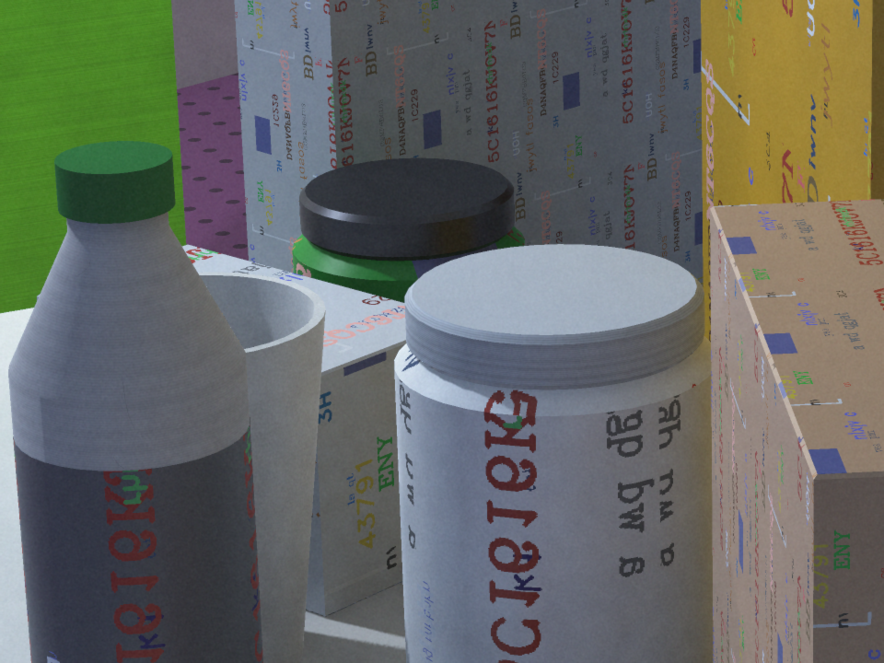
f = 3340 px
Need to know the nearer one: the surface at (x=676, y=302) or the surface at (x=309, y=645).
surface at (x=676, y=302)
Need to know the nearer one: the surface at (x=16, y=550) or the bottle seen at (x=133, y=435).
bottle seen at (x=133, y=435)
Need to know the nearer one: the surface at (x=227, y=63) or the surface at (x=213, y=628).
surface at (x=213, y=628)
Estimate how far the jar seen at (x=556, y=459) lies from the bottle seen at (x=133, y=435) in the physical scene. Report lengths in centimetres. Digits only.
10.8
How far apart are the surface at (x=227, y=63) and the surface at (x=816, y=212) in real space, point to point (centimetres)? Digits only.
369.4
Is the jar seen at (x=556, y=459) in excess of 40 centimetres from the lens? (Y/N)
Y.
